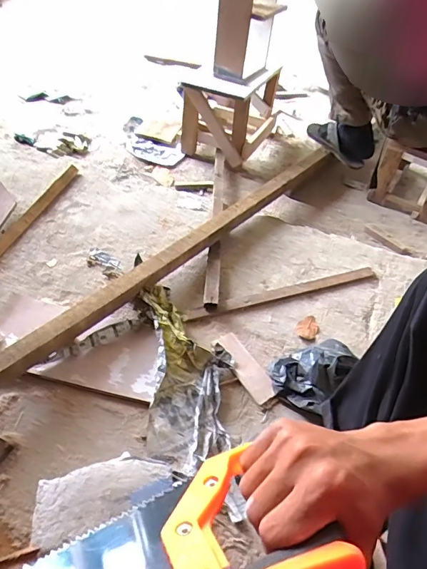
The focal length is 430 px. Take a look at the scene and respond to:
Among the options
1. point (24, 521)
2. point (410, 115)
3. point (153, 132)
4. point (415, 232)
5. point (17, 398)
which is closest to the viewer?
point (24, 521)

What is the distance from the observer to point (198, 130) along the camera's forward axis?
4.692ft

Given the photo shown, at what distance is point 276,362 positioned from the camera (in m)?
0.883

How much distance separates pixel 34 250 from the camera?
1086mm

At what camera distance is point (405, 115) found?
1.138 metres

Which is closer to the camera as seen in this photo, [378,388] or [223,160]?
[378,388]

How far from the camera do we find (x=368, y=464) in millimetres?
285

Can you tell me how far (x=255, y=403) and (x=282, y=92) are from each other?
4.985ft

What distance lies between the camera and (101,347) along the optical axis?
0.869 meters

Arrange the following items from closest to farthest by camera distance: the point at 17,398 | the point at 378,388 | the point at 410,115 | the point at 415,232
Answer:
the point at 378,388
the point at 17,398
the point at 410,115
the point at 415,232

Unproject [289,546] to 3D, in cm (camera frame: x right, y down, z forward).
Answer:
(4.3, 14.9, 24.2)

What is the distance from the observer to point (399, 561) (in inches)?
14.96

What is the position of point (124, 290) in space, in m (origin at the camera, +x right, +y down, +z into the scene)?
(-0.189, 0.013, 0.904)

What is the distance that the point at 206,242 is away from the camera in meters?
1.041

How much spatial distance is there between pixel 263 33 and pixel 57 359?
1107 millimetres

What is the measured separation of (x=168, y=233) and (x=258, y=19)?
0.668m

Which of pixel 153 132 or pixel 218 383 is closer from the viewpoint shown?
pixel 218 383

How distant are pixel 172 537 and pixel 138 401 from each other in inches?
22.67

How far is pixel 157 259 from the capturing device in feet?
3.240

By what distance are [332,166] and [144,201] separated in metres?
0.642

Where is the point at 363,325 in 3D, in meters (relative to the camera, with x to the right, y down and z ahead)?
(0.357, 0.097, 1.010)

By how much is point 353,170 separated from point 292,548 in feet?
4.592
